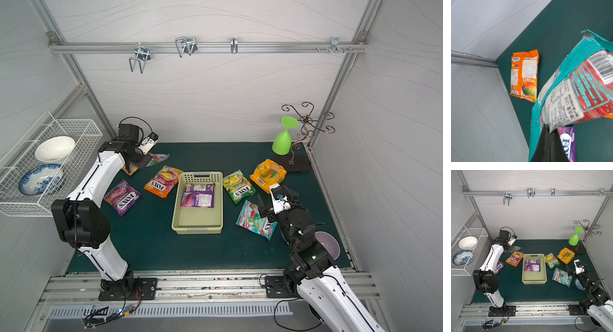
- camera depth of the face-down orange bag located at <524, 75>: 344 millimeters
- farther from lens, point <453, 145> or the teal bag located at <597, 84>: point <453, 145>
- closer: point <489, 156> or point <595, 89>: point <595, 89>
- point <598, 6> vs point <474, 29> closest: point <598, 6>
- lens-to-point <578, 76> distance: 69 millimeters
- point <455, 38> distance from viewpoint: 306 millimeters
